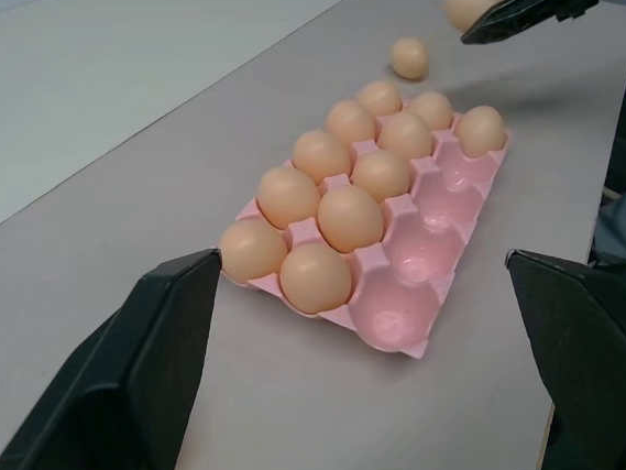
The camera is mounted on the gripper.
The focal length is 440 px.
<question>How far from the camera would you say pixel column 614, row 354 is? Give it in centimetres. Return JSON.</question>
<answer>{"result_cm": 6.6}</answer>
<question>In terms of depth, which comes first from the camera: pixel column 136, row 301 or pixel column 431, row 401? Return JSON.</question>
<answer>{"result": "pixel column 136, row 301"}</answer>
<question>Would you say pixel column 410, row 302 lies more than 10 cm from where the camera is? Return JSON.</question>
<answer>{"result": true}</answer>
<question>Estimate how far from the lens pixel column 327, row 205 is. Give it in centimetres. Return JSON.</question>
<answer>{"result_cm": 25.2}</answer>
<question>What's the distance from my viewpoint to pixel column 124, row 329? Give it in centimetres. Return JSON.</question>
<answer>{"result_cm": 6.7}</answer>
